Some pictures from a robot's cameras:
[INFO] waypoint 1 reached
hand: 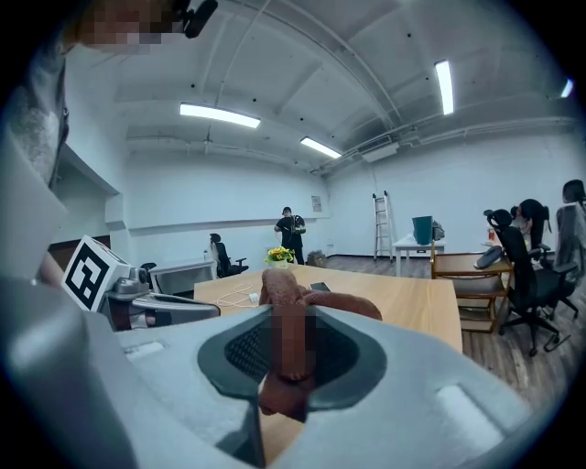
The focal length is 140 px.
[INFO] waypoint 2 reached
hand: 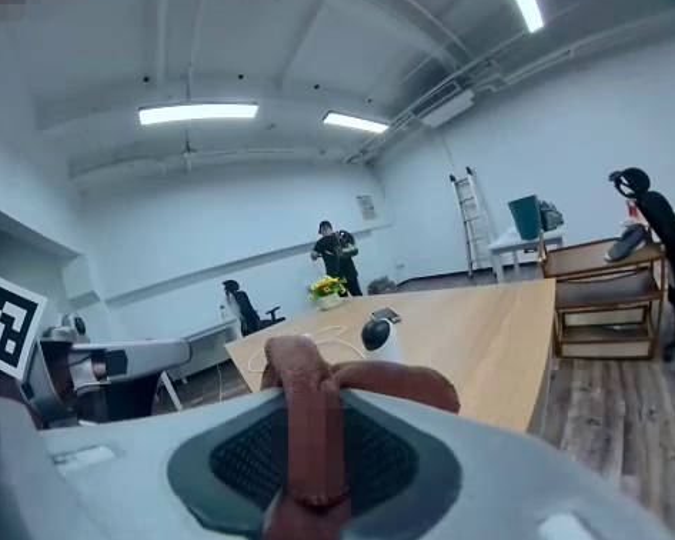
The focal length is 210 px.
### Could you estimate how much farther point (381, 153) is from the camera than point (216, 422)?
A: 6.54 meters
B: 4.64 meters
B

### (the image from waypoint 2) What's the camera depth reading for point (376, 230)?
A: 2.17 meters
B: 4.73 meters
B

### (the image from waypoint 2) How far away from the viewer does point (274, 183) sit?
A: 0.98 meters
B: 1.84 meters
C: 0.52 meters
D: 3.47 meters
D

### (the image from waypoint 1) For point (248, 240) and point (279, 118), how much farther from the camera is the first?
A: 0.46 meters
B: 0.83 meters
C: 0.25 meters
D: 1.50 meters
B

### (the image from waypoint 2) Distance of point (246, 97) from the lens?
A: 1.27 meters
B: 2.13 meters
B

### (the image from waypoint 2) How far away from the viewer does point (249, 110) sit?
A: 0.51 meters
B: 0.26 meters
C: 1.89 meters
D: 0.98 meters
C

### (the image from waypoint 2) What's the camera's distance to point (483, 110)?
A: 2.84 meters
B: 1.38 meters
A

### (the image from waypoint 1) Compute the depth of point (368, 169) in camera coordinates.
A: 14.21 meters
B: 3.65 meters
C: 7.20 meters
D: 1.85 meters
B

